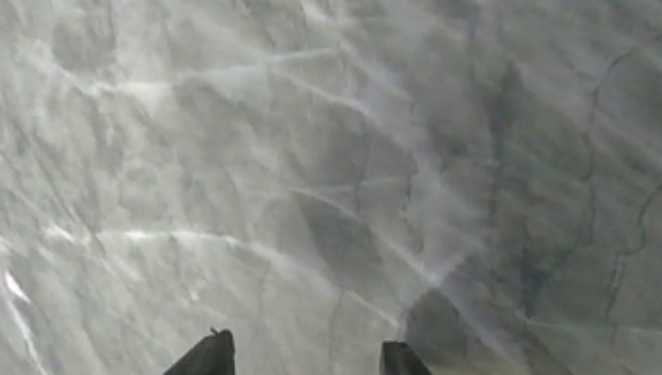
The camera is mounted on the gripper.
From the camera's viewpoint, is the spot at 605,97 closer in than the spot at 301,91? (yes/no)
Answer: Yes.
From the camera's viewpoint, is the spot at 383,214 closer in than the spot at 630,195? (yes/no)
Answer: No.
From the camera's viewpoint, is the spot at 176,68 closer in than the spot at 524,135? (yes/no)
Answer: No.
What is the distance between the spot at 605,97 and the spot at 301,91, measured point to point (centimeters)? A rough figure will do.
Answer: Approximately 5 centimetres.
